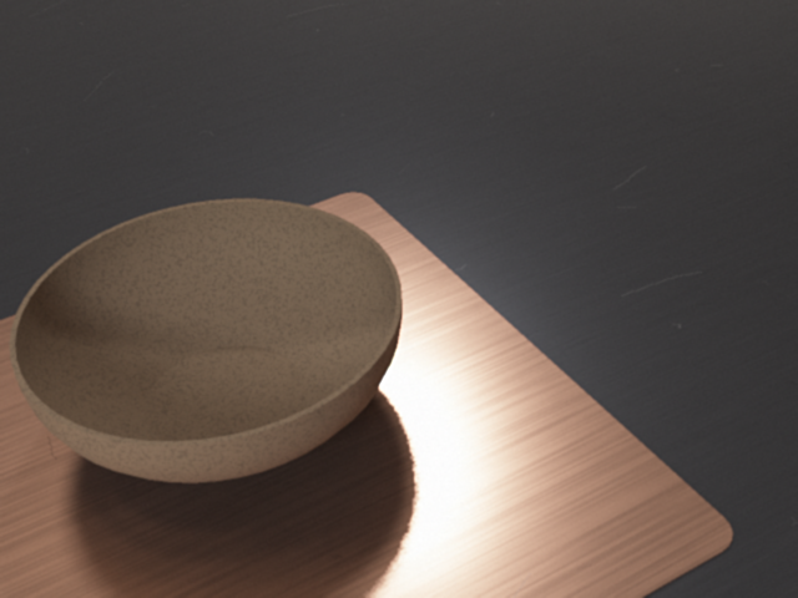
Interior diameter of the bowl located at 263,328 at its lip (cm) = 12.2
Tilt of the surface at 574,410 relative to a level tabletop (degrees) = 0
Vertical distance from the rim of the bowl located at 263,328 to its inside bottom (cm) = 4.0
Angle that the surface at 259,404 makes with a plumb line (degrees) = 90
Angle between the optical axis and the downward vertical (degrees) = 52
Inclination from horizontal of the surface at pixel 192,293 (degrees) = 38
